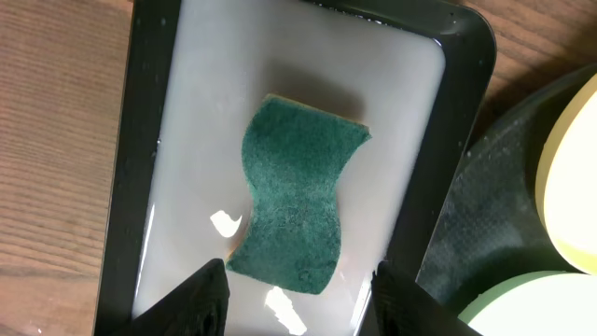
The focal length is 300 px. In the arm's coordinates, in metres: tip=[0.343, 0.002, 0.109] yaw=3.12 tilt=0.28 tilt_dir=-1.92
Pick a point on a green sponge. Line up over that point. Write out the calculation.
Green sponge: pixel (301, 143)
Where the gripper would land: (285, 196)
Error right in the picture ≈ 0.008 m
Error up in the picture ≈ 0.032 m
Picture right, in the arm's axes = (cos(yaw), sin(yaw)) = (cos(3.12), sin(3.12)) = (-1.000, 0.022)
Picture up, in the arm's axes = (-sin(yaw), cos(yaw)) = (-0.022, -1.000)
Move = error right × picture right + error up × picture up = 0.008 × (-1.000, 0.022) + 0.032 × (-0.022, -1.000) = (-0.009, -0.032) m
New position = tip + move = (0.343, 0.002) + (-0.009, -0.032) = (0.334, -0.030) m
Length of the move = √((-0.009)² + (-0.032)²) = 0.033 m
Already lined up (within 0.02 m)? 0.033 ≥ 0.02, so no
